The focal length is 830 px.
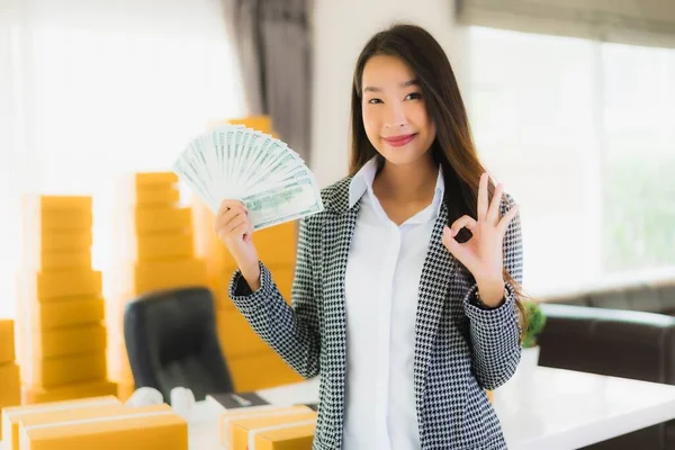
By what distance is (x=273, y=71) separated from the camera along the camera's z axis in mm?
4293

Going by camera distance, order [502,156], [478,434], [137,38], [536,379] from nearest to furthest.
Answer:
1. [478,434]
2. [536,379]
3. [137,38]
4. [502,156]

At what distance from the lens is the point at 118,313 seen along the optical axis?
354 centimetres

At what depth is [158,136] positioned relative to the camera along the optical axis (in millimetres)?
4035

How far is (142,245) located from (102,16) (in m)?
1.18

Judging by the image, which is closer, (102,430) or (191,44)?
(102,430)

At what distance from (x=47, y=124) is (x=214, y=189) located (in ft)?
8.23

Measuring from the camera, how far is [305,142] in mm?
4406

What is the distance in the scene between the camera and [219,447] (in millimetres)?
1762

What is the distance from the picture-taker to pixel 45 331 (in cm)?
321

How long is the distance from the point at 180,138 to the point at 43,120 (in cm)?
67

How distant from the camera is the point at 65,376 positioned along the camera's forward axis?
3.28 m

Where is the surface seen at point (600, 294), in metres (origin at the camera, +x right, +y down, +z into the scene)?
(1.79, 0.47, 5.63)

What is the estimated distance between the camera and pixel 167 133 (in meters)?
4.06

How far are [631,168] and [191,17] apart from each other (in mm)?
3367

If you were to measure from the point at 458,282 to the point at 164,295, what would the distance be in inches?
65.3

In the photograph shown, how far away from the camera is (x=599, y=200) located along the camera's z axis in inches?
224

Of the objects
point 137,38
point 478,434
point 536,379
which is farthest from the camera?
point 137,38

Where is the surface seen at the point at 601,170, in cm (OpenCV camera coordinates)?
(182, -38, 569)

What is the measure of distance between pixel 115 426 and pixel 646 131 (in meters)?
5.28

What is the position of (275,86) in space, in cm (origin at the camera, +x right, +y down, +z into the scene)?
(-32, -72, 429)

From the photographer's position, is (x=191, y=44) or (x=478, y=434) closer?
(x=478, y=434)

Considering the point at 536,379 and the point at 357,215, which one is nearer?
the point at 357,215
